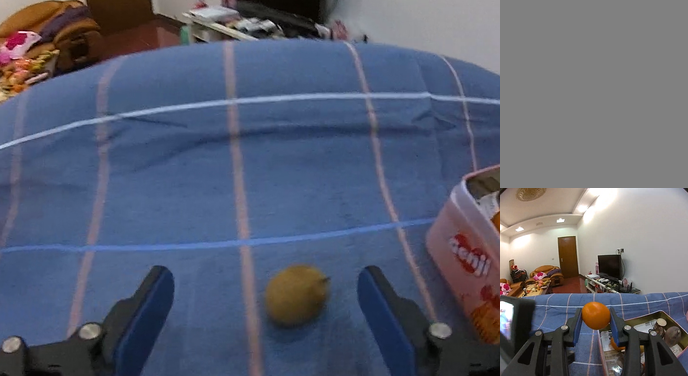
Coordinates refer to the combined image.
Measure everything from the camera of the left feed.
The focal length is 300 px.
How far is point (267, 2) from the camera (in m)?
1.47
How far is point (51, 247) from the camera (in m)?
0.15
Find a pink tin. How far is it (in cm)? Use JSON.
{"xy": [473, 274], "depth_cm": 11.9}
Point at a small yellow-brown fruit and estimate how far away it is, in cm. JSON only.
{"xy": [296, 295], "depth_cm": 11.9}
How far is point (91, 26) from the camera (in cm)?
219.6
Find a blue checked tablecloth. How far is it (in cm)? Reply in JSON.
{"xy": [274, 162], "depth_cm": 18.3}
